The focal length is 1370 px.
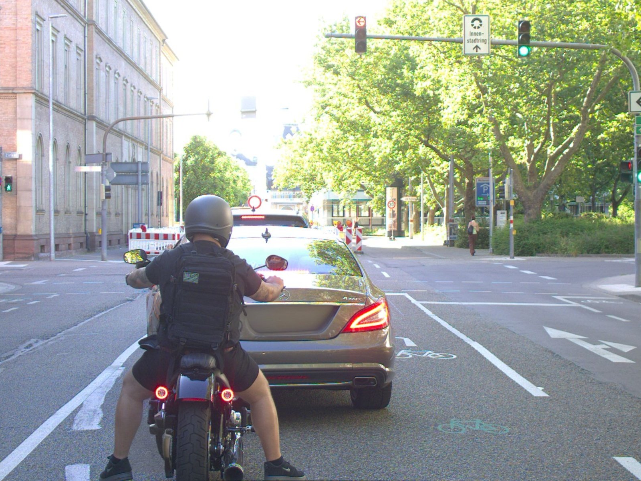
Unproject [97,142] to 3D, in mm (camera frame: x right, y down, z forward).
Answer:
(-9825, -4281, 60201)

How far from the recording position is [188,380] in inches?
280

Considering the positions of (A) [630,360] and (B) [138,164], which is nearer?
(A) [630,360]

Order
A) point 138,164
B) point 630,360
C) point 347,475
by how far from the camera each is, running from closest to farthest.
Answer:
point 347,475
point 630,360
point 138,164

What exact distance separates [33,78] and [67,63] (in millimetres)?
5706

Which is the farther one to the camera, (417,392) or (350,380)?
(417,392)

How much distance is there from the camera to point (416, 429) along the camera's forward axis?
9924mm

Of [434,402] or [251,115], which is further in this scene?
[251,115]

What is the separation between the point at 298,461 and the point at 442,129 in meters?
61.9

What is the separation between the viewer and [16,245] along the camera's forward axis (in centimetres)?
4806

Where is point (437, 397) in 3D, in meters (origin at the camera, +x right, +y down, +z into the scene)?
(0.99, 1.32, 11.68)

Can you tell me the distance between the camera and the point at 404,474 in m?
8.21

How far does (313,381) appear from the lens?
961 cm

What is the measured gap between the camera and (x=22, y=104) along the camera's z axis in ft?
158

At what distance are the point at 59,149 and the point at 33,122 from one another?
319cm

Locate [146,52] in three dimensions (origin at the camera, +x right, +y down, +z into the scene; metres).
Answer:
(-9.67, -10.38, 76.32)

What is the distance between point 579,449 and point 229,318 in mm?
3234

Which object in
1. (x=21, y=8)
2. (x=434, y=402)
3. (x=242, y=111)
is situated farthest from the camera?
(x=242, y=111)

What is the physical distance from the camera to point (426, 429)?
9995mm

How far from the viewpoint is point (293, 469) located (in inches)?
301

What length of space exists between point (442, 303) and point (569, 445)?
15365 mm

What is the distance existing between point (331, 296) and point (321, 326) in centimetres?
22

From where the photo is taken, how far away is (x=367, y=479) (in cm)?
798
